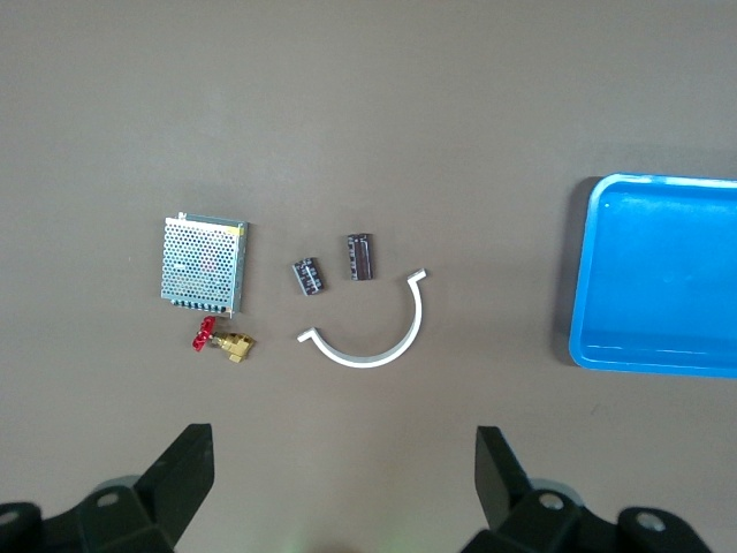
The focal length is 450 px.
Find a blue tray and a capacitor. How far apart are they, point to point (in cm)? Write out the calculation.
Blue tray: pixel (656, 293), depth: about 62.0 cm
Capacitor: pixel (359, 242), depth: about 60.0 cm
Gap in the image plane: about 42.1 cm
Depth gap = 62.0 - 60.0 = 2.0 cm
Distance = sqrt(gap in the image plane^2 + depth gap^2) = sqrt(42.1^2 + 2.0^2) = 42.1 cm
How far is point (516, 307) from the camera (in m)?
0.629
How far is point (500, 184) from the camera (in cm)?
60.1
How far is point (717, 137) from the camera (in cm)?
58.4
